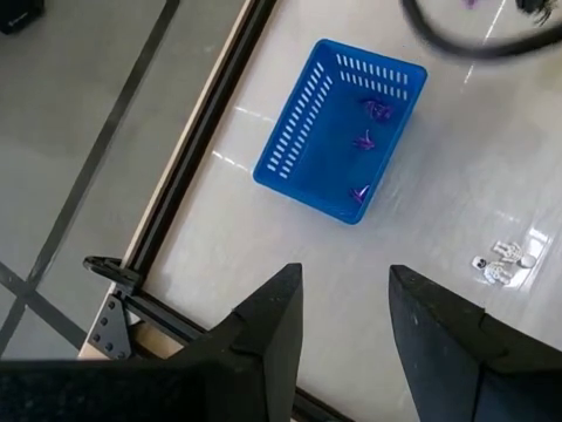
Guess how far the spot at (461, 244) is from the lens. 339 mm
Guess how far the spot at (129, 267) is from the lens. 452 mm
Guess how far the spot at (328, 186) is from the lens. 391 mm
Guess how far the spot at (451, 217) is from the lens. 346 mm
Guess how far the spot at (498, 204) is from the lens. 332 mm
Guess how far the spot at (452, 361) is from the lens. 66 mm
